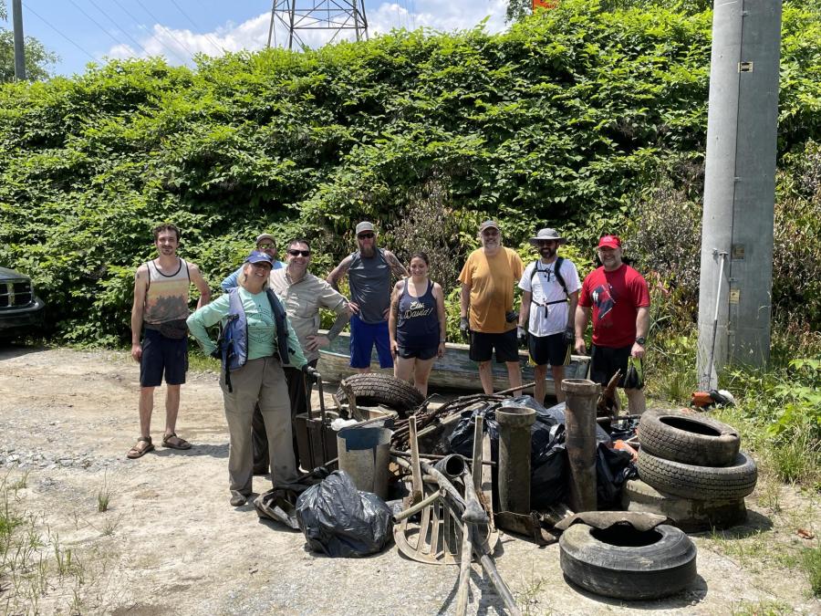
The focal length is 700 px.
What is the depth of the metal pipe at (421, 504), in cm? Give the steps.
Opposite edges: (395, 521), (442, 493)
Actual size ≈ 35.3 cm
Apparent size = √((442 − 395)² + (521 − 493)²) = 55 px
Depth = focal length × actual size / apparent size = 700 × 35.3 / 55 = 449.3 cm
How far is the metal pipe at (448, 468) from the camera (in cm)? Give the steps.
Opposite edges: (440, 472), (463, 457)
Actual size ≈ 19.2 cm
Apparent size = √((463 − 440)² + (472 − 457)²) = 27 px
Depth = focal length × actual size / apparent size = 700 × 19.2 / 27 = 497.8 cm
